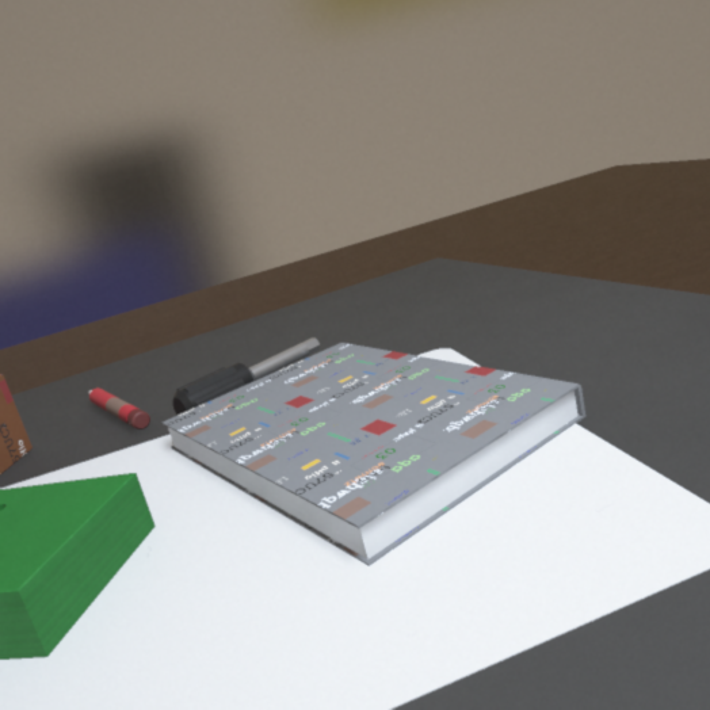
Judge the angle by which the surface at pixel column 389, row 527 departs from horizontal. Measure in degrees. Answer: 90
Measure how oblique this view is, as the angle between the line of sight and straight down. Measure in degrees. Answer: 73
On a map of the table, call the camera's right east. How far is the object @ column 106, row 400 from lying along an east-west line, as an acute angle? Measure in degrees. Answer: 53
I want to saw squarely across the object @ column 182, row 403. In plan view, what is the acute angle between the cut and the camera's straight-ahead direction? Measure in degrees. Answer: 44
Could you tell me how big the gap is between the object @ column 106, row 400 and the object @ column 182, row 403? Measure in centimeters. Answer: 2.2
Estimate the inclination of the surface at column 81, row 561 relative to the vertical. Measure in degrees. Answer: 0
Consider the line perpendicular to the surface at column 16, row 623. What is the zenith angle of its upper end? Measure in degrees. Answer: 90
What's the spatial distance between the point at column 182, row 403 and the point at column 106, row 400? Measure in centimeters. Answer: 9.1
